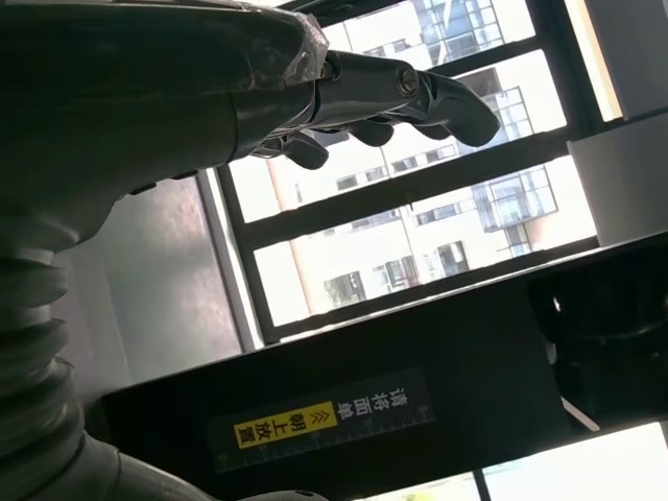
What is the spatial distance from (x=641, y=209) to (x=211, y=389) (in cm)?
166.6

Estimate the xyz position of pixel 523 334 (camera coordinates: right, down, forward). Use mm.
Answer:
(143, 63, 327)

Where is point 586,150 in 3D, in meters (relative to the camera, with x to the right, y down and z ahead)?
(0.937, -0.371, 1.594)

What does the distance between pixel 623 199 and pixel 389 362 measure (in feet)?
5.152

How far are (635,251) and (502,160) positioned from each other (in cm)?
160.4

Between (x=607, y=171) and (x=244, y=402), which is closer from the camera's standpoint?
(x=244, y=402)

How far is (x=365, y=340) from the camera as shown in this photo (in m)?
0.353

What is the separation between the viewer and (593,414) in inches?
12.28

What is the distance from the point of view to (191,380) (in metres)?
0.378

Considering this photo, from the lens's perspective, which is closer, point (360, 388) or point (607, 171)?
point (360, 388)

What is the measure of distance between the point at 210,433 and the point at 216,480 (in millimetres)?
37

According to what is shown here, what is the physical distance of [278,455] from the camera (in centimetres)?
35.9

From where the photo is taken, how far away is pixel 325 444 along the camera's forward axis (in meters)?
0.352

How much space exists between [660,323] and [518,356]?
10.6 cm

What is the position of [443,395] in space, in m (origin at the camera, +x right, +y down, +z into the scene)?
(0.084, 0.111, 0.337)

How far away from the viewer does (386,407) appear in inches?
13.60

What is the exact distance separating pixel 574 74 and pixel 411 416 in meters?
1.808

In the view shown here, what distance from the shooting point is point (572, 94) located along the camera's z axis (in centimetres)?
168.9

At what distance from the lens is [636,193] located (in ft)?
4.982

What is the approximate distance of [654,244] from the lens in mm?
314

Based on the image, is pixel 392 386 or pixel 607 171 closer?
pixel 392 386
